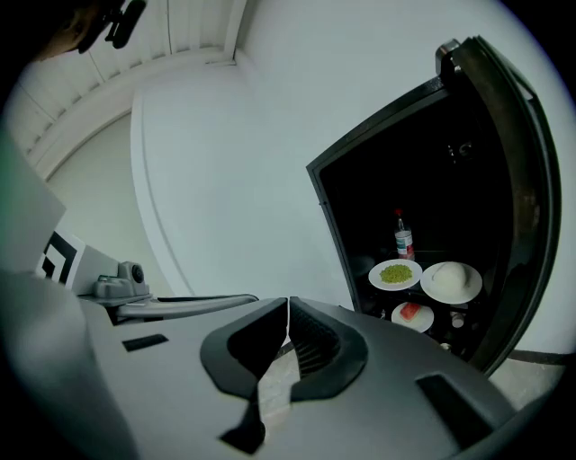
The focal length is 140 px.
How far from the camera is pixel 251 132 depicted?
2.616 feet

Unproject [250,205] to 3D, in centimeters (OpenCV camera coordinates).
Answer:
(-23.1, -15.5, 79.1)

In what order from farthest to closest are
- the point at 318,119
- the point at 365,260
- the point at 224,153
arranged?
1. the point at 224,153
2. the point at 318,119
3. the point at 365,260

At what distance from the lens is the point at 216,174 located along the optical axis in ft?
2.353

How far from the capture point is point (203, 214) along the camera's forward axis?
2.260 feet

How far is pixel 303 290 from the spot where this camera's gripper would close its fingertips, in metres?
0.888

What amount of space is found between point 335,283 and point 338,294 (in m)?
0.100

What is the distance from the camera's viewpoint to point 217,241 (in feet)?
2.338

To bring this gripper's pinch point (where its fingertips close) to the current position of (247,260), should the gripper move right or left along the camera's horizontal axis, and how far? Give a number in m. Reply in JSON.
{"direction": "left", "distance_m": 0.241}

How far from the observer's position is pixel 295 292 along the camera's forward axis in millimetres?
884

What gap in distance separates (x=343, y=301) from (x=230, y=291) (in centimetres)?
81.5

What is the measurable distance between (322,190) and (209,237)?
66.2 cm

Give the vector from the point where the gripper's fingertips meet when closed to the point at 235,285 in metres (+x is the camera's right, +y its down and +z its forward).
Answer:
(-0.310, 0.267, 0.633)

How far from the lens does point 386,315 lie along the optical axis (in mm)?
397

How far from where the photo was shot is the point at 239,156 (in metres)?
0.770

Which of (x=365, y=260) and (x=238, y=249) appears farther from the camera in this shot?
(x=238, y=249)

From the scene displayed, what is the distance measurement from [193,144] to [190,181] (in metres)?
0.262

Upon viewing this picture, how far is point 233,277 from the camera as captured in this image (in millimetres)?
737

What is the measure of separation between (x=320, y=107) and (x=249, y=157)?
1.673 feet

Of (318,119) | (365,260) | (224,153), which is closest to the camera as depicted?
(365,260)

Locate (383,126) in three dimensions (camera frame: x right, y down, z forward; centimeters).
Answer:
(14.5, -16.1, 15.3)

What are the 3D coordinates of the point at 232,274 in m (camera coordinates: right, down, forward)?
(-0.328, 0.253, 0.737)

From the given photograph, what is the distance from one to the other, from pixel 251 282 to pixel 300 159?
83.3 cm

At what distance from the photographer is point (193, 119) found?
2.132ft

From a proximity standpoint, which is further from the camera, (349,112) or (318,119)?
(318,119)

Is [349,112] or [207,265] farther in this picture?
[207,265]

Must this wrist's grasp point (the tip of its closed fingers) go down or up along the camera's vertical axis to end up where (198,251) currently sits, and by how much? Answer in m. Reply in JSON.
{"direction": "down", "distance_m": 0.059}
